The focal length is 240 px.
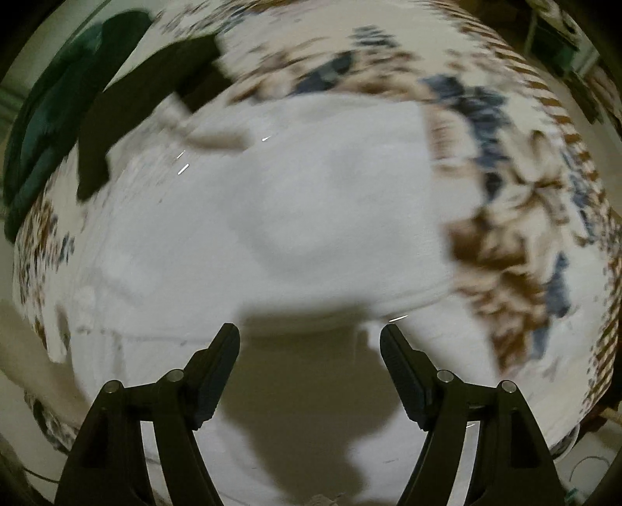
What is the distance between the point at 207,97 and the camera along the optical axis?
0.732ft

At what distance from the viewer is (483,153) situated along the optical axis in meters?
0.160

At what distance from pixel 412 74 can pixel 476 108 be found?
76mm

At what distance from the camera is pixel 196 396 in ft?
0.204

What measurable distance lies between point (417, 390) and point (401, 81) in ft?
0.852

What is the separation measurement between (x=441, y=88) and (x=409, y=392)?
0.266 meters

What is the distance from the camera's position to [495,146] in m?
0.157

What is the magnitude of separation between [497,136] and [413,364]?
0.755 ft

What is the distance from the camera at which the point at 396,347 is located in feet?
0.287

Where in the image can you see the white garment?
(291,202)

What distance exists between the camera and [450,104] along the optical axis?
0.556ft

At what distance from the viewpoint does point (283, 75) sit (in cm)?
20.7

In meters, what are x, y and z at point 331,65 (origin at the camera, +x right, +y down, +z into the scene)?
(0.022, -0.216, 0.198)

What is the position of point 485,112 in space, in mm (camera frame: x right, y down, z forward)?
(178, -154, 161)

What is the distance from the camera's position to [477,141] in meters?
0.162
